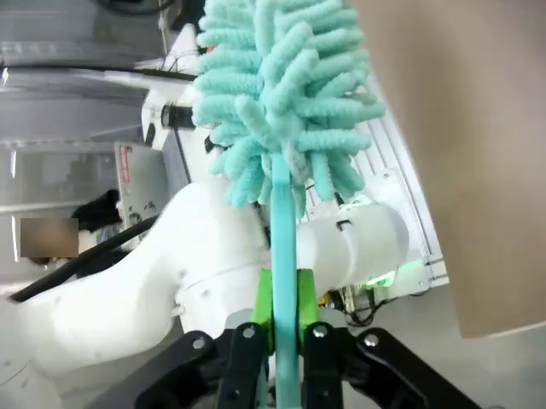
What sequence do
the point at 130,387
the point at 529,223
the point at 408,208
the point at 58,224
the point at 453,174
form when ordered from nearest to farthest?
the point at 130,387 → the point at 529,223 → the point at 453,174 → the point at 408,208 → the point at 58,224

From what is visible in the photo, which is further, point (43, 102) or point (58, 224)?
point (43, 102)

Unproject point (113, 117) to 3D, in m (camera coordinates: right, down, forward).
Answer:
(-1.861, -1.098, 3.142)

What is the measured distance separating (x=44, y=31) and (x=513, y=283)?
4767 millimetres

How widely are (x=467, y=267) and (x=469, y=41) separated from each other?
0.29 meters

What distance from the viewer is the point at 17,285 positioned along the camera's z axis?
1683 millimetres

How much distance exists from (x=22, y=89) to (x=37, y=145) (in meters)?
0.85

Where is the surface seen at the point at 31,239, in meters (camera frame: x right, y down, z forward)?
(-1.529, 0.181, 1.527)

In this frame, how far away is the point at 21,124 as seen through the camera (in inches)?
94.38

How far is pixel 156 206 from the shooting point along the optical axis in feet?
3.43

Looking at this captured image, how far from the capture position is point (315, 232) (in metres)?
0.41

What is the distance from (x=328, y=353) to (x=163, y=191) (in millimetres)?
1097

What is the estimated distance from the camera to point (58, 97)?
2.78m

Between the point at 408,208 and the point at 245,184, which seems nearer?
the point at 245,184

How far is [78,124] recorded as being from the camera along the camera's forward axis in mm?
2862

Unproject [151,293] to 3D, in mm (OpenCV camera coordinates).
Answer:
(-137, 93, 320)

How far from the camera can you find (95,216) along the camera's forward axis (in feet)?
5.35

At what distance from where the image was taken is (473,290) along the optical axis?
319 millimetres

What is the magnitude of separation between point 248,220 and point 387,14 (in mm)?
365

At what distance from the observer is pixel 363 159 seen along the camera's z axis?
23.44 inches

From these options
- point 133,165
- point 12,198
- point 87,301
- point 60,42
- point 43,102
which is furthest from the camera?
point 60,42

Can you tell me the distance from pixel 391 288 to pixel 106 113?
359.6 cm

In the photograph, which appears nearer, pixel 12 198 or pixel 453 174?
pixel 453 174
